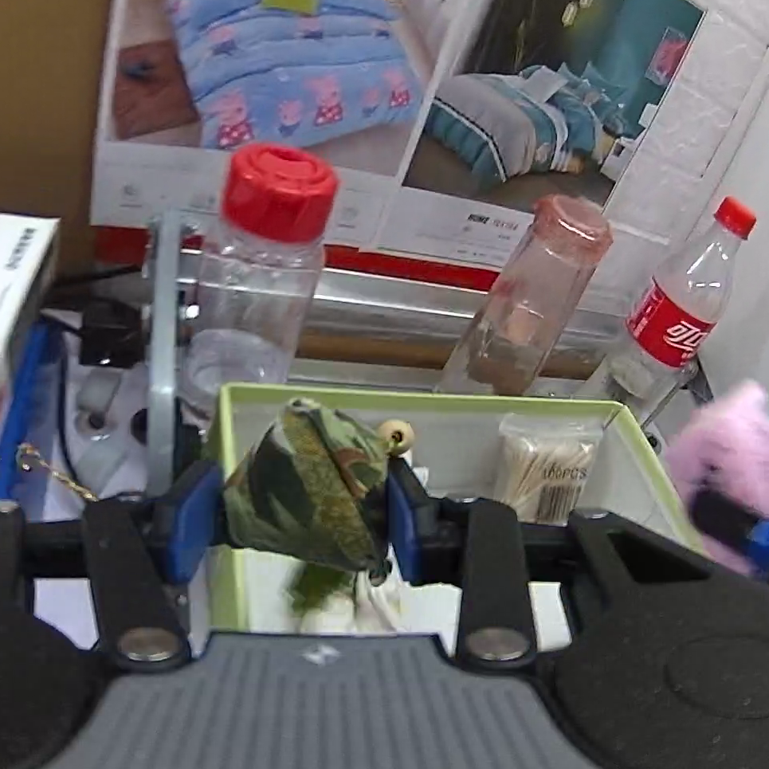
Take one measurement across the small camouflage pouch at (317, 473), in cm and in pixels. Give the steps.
Physical span ≈ 3.7 cm
Edges: (295, 557), (334, 409)
Span in the image = √((334 − 295)² + (557 − 409)²) = 153 px
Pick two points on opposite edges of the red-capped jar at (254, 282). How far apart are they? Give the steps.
Physical span ≈ 6.1 cm
Edges: (199, 270), (312, 296)
Span in the image = √((312 − 199)² + (296 − 270)²) = 116 px
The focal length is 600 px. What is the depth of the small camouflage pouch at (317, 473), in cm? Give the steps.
Depth = focal length × physical span ÷ span in the image = 600 × 3.7 ÷ 153 = 14.5 cm
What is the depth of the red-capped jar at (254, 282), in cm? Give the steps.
Depth = focal length × physical span ÷ span in the image = 600 × 6.1 ÷ 116 = 31.6 cm
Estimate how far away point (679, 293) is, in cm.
36.2
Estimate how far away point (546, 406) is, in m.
0.355
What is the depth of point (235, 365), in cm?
32.5
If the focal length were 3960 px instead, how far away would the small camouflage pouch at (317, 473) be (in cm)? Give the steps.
Depth = focal length × physical span ÷ span in the image = 3960 × 3.7 ÷ 153 = 95.8 cm
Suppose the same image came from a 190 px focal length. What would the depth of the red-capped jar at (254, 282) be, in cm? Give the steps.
Depth = focal length × physical span ÷ span in the image = 190 × 6.1 ÷ 116 = 10.0 cm
